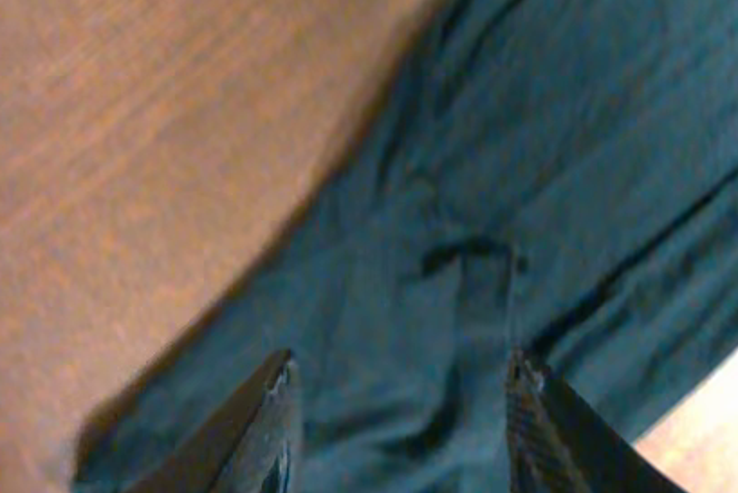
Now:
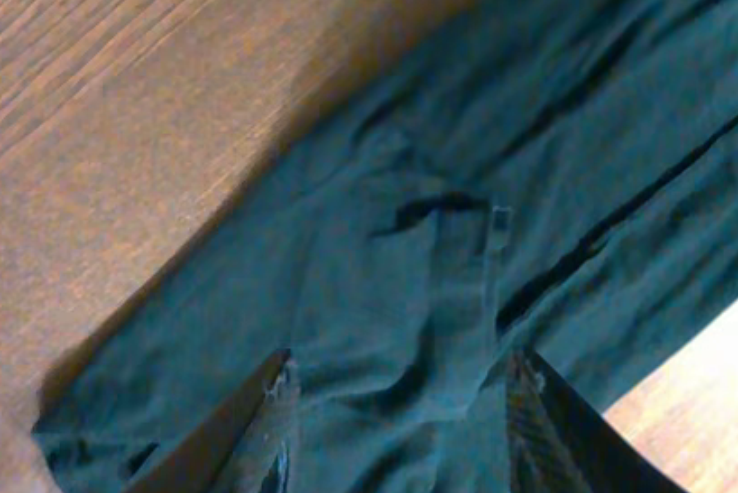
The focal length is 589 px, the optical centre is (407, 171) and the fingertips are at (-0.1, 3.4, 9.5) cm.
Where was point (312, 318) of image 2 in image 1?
[343, 363]
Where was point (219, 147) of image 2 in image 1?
[262, 193]
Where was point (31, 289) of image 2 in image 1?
[77, 332]
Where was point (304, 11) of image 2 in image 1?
[343, 67]
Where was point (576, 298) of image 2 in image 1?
[595, 339]
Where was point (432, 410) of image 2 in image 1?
[460, 453]
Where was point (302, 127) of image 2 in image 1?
[336, 173]
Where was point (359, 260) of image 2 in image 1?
[388, 306]
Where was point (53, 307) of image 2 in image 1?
[97, 350]
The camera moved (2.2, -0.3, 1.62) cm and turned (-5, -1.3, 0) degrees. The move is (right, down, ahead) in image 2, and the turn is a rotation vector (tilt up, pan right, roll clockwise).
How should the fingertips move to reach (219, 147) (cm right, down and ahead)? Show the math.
Match in image 1: (262, 193)
Lens distortion: small
With the camera's turn undone = (262, 193) rotated by (5, 1.3, 0) degrees = (276, 142)
Shift in x = 276 − 219 = 57 px
Pixels from centre = 276 − 407 = -131 px
Depth = (focal length × move right − pixels from centre × move ahead) ÷ shift = (589 × 2.2 − (-131) × 1.62) ÷ 57 = (1295.8 − (-212.22)) ÷ 57 = 1508.02 ÷ 57 = 26.5 cm
Right of the camera = (x − centre x) × depth ÷ focal length = (219 − 407) × 26.5 ÷ 589 = -8.5 cm
Down from the camera = (y − centre y) × depth ÷ focal length = (147 − 171) × 26.5 ÷ 589 = -1.1 cm
From the fingertips = (right, down, depth) − fingertips = (-8.5, -1.1, 26.5) − (-0.1, 3.4, 9.5) = (-8.4, -4.5, 17.0) cm
Between the fingers? no
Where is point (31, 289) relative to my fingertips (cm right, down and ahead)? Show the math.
Match in image 1: (77, 332)
Lens distortion: small
With the camera's turn undone = (77, 332) rotated by (5, 1.3, 0) degrees = (101, 276)
Shift in x = 101 − 31 = 70 px
Pixels from centre = 101 − 407 = -306 px
Depth = (focal length × move right − pixels from centre × move ahead) ÷ shift = (589 × 2.2 − (-306) × 1.62) ÷ 70 = (1295.8 − (-495.72)) ÷ 70 = 1791.52 ÷ 70 = 25.6 cm
Right of the camera ≈ -16.5 cm
Down from the camera ≈ 5.2 cm
From the fingertips = (right, down, depth) − fingertips = (-16.5, 5.2, 25.6) − (-0.1, 3.4, 9.5) = (-16.4, 1.8, 16.1) cm
Between the fingers? no
